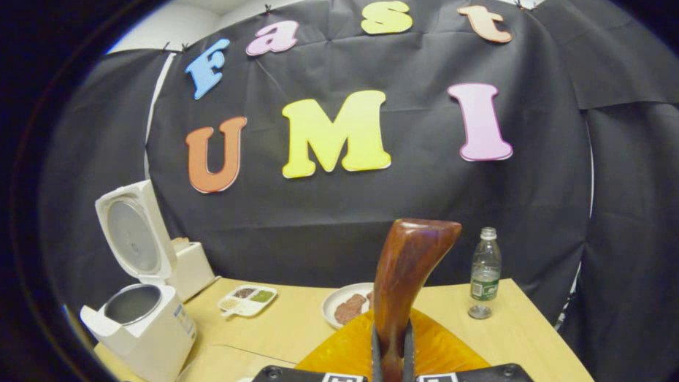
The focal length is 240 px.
1. Camera-to-wooden spoon at (408, 264) range?
It's roughly 86 mm from the lens.
2. Tell me the distance from the viewpoint to the small divided dish at (248, 300).
Approximately 586 mm.
3. Please identify which of the small white appliance at (193, 264) and the table at (533, 345) is nearest the camera.
The table is closer to the camera.
